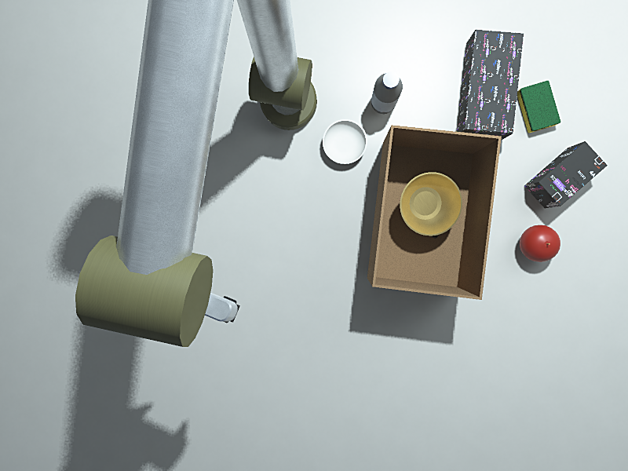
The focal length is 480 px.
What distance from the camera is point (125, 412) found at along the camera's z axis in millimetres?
1086

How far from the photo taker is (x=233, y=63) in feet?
3.510

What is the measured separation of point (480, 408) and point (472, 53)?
0.750m

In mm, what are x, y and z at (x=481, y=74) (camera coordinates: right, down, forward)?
(339, -325, 972)

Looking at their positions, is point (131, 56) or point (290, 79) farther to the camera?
point (131, 56)

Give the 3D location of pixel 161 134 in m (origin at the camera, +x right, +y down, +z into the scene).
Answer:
(-0.133, -0.088, 0.418)

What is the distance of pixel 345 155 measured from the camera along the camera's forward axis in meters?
1.053

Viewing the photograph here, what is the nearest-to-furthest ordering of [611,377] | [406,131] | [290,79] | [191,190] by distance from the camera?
[191,190] < [290,79] < [406,131] < [611,377]

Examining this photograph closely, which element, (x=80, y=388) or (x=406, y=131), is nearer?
(x=406, y=131)

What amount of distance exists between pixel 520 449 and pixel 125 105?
1.154 m

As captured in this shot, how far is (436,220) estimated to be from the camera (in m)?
1.008

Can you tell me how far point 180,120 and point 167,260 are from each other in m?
0.129

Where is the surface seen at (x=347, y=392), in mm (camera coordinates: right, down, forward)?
(74, 346, 1059)

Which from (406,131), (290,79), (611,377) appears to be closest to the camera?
(290,79)

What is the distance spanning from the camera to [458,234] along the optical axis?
1.042 m

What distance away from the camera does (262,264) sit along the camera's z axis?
1068 mm

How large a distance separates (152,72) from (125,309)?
0.213 meters

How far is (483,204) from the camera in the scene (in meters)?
0.921

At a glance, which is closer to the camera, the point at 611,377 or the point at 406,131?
the point at 406,131

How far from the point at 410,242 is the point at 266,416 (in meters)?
0.500

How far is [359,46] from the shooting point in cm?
105.5

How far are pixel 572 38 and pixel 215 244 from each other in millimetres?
894

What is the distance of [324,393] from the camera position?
106.2cm
